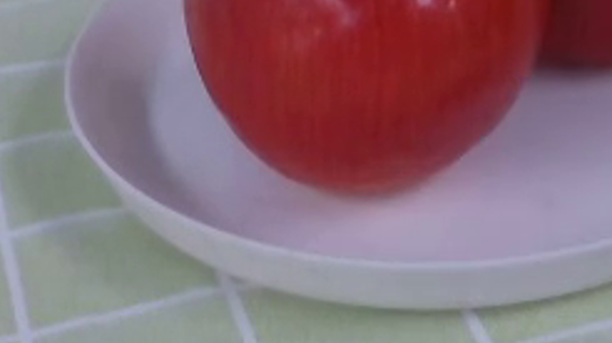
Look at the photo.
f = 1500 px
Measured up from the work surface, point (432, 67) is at 4.9 centimetres.
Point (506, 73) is 3.8 centimetres above the work surface.
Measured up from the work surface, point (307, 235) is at 0.0 centimetres.
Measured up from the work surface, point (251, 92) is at 4.4 centimetres.
